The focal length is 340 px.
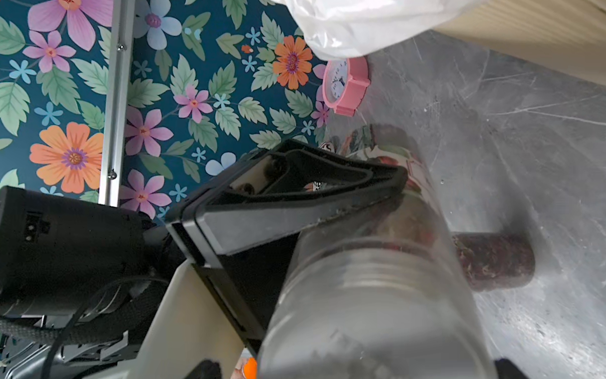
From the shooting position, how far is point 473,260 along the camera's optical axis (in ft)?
0.913

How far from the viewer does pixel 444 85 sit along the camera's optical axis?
1.433 ft

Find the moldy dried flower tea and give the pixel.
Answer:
(415, 226)

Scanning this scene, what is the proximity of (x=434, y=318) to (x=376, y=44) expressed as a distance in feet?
0.293

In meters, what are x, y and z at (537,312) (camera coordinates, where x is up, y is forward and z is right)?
(-0.113, 0.304, 0.231)

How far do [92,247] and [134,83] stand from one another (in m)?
0.544

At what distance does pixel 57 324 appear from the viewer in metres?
0.194

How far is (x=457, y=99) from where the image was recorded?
414 millimetres

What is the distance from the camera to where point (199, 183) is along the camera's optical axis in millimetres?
762

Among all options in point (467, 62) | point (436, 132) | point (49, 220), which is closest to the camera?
point (49, 220)

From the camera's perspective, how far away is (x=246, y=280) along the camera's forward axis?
0.161 m

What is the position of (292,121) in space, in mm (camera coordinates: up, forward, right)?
(150, 795, -18)

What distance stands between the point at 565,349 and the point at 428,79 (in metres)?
0.345

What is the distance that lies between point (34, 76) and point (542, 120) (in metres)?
0.731

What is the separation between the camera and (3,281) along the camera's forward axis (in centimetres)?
17.2

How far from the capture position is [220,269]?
15.7 cm

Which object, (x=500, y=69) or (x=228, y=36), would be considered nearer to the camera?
(x=500, y=69)

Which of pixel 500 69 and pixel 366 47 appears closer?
pixel 366 47
